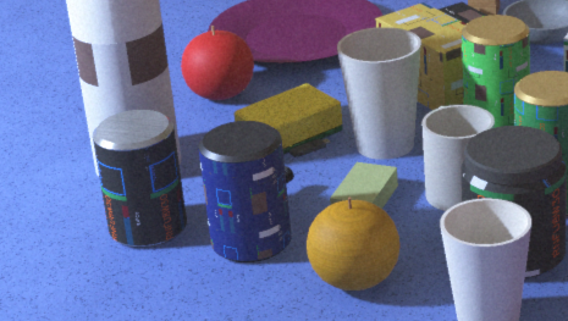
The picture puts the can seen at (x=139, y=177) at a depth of 132 cm.
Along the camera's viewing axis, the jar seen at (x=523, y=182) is 121 cm out.
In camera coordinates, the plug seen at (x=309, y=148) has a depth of 149 cm.
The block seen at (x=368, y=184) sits 139 cm from the camera.
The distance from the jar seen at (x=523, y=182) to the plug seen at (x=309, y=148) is 33 cm.
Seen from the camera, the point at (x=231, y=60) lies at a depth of 158 cm.
